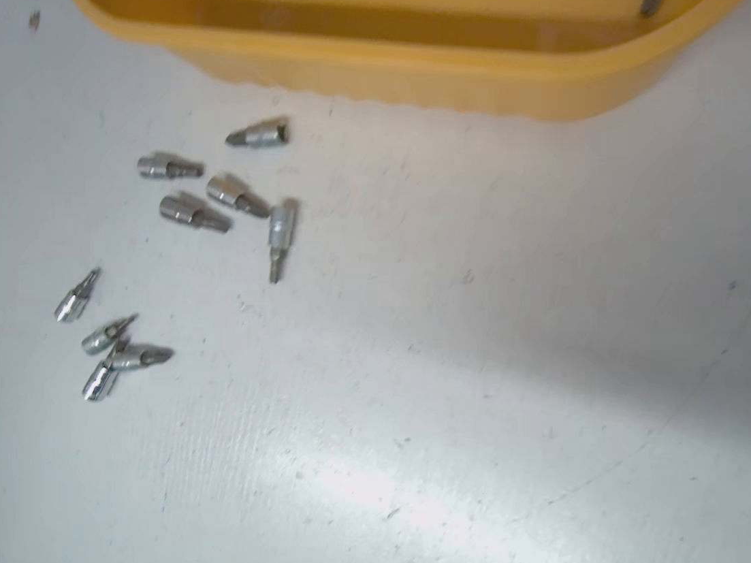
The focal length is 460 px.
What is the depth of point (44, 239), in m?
0.258
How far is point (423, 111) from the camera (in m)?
0.194
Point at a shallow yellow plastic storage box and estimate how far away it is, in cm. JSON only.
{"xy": [421, 9], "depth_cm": 19.0}
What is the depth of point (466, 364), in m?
0.194
